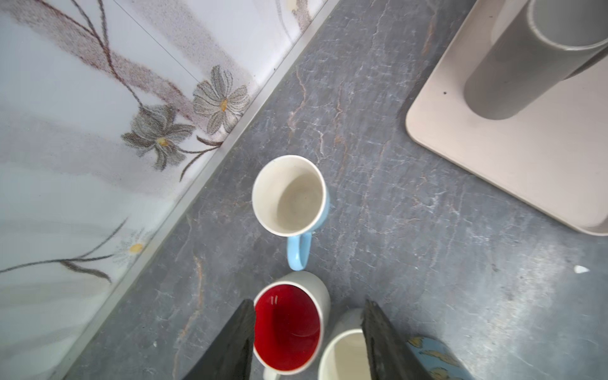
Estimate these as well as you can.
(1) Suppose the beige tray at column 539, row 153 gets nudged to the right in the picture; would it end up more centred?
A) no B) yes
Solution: A)
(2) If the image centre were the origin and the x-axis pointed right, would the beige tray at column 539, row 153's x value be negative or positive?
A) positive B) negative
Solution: A)
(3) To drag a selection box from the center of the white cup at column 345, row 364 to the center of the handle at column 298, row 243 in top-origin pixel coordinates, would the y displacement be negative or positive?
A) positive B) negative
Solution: B)
